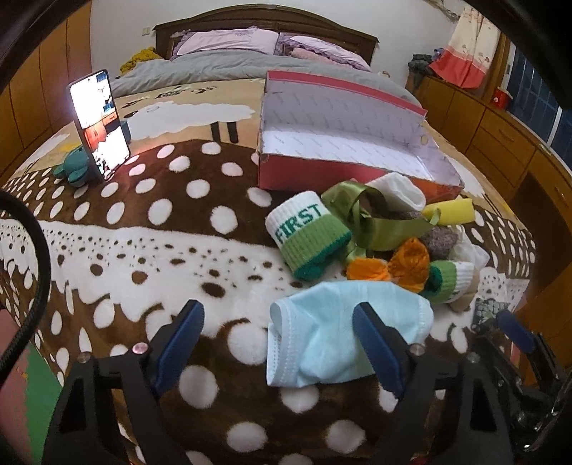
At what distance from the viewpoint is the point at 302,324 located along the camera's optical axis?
0.112m

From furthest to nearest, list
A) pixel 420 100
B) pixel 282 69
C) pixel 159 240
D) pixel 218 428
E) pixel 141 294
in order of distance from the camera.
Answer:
1. pixel 420 100
2. pixel 282 69
3. pixel 159 240
4. pixel 141 294
5. pixel 218 428

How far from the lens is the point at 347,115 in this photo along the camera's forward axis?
29.7 cm

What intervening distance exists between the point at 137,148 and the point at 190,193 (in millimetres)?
183

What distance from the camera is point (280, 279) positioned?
0.166 metres

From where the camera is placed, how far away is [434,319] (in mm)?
156

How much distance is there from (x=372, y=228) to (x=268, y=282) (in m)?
0.090

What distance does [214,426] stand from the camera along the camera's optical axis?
0.317ft

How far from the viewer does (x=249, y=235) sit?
0.613ft

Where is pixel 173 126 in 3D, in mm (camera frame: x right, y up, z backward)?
(-181, 208, -314)

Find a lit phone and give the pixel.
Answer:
(100, 122)

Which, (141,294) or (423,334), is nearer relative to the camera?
(423,334)

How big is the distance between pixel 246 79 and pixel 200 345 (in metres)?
0.963

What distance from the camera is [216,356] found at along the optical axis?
0.412ft

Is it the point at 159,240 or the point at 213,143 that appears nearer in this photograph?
the point at 159,240

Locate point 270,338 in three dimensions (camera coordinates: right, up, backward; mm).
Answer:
(-4, -61, -134)

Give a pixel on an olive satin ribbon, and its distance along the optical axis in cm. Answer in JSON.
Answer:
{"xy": [375, 222], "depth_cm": 15.1}

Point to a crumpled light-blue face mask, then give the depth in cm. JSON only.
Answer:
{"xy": [322, 343], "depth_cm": 11.0}

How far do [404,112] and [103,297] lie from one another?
0.470 meters

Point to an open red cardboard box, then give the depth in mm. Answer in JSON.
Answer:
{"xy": [286, 175], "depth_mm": 209}

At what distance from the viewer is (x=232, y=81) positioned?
655 mm
